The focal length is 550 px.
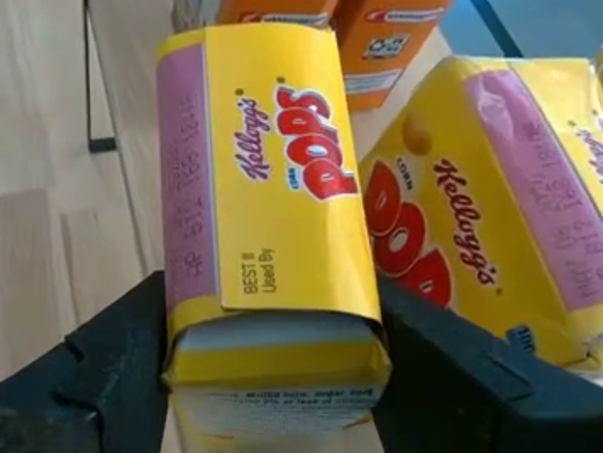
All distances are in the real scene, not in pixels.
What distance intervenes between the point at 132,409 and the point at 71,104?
380 millimetres

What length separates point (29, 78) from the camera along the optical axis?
0.396m

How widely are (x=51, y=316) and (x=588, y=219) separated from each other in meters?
0.308

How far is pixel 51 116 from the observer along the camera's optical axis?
38.9 centimetres

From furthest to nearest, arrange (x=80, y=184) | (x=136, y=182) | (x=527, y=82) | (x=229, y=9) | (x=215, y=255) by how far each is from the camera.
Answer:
(x=80, y=184), (x=136, y=182), (x=229, y=9), (x=527, y=82), (x=215, y=255)

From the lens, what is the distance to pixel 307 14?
0.199m

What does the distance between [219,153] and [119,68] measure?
0.605ft

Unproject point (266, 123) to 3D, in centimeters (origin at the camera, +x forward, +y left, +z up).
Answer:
(9.7, 0.6, 1.8)

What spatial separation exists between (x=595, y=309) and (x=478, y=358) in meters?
0.047

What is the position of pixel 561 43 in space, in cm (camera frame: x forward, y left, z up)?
(211.8, -93.2, 66.9)

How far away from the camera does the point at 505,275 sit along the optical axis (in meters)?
0.117

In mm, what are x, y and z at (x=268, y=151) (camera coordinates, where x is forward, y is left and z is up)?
(94, 6, 13)

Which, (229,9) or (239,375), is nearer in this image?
(239,375)

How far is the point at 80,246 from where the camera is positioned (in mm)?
354

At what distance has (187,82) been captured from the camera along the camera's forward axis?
3.93 inches

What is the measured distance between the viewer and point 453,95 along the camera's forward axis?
0.124 m

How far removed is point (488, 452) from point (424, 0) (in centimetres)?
18.1

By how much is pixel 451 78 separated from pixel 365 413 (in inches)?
2.85

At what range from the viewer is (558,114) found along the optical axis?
126 millimetres

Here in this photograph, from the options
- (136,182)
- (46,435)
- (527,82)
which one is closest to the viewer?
(46,435)

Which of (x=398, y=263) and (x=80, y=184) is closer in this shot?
(x=398, y=263)

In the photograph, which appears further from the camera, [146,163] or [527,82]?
[146,163]

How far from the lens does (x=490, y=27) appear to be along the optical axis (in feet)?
6.723
